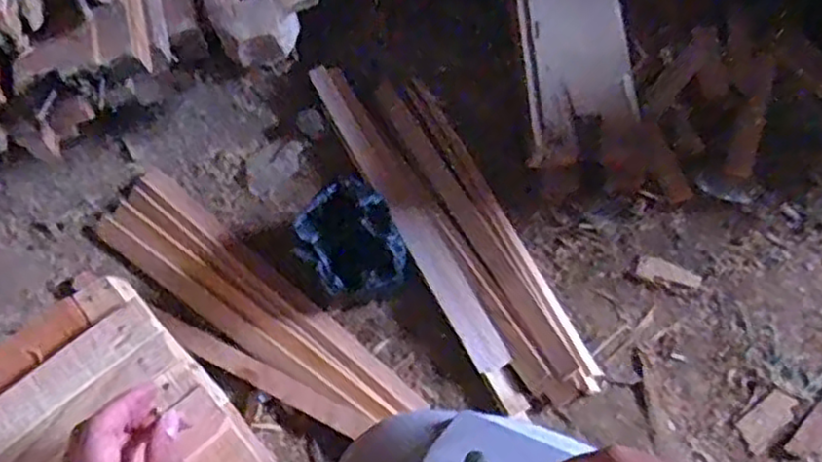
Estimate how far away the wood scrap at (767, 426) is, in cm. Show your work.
Edges: (747, 448), (798, 400)
Actual span ≈ 8.0 cm
Apparent span = √((798 − 747)² + (448 − 400)²) = 70 px
Focal length ≈ 710 px
Depth = focal length × actual span / apparent span = 710 × 8.0 / 70 = 81.1 cm
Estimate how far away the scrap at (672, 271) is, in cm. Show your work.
Edges: (635, 265), (701, 283)
Actual span ≈ 8.9 cm
Apparent span = √((701 − 635)² + (283 − 265)²) = 68 px
Depth = focal length × actual span / apparent span = 710 × 8.9 / 68 = 92.9 cm
